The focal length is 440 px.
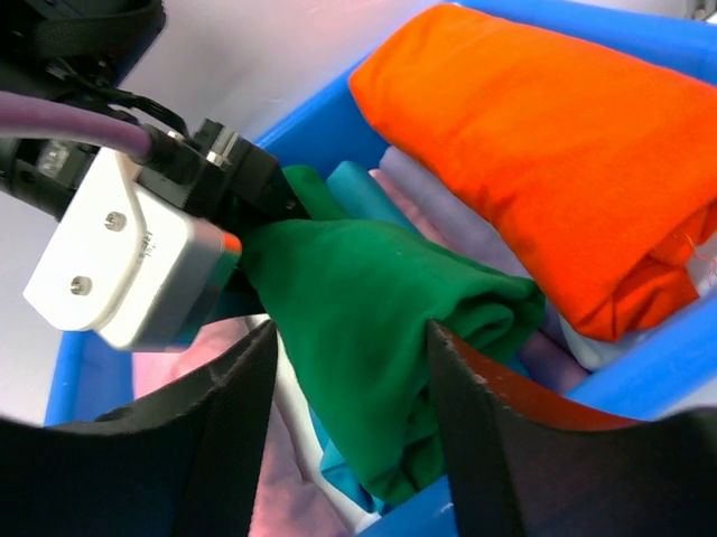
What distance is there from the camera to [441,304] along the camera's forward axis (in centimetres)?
14.7

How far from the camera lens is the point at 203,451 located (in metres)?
0.075

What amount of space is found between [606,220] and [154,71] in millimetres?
297

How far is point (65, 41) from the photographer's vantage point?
182 mm

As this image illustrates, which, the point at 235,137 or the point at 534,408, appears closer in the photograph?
the point at 534,408

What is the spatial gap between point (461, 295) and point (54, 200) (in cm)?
15.9

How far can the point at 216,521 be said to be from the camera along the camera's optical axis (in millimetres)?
82

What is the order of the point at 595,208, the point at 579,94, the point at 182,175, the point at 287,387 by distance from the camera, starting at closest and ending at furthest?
1. the point at 182,175
2. the point at 595,208
3. the point at 579,94
4. the point at 287,387

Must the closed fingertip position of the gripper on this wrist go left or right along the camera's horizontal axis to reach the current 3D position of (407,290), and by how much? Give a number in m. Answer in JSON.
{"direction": "right", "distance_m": 0.020}

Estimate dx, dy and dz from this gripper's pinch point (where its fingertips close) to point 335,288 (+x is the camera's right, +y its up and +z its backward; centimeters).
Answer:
(-0.6, 1.4, -1.9)

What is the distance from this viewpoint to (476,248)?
27.5 centimetres

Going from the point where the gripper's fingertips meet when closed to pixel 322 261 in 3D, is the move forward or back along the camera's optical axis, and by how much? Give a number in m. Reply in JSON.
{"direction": "forward", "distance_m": 0.025}

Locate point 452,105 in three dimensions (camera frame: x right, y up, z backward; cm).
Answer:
(5.4, 9.2, -24.6)

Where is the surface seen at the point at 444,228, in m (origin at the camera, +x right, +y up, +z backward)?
(0.060, 0.028, -0.301)

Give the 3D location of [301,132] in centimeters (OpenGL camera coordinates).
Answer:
(-4.3, 10.7, -34.2)

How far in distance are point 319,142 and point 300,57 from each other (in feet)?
0.211

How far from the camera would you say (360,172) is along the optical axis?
333 mm

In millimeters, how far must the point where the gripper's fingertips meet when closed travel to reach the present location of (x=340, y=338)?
16

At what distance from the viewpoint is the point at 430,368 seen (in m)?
0.140

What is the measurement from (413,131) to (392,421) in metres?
0.178

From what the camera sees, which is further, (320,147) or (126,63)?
(320,147)

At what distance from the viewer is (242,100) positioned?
0.334 m

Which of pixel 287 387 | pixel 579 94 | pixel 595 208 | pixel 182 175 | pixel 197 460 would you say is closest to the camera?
pixel 197 460

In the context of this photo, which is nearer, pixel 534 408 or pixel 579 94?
pixel 534 408

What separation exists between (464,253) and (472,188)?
70 millimetres

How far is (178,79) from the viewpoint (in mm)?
310

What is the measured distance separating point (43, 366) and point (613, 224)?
0.465m
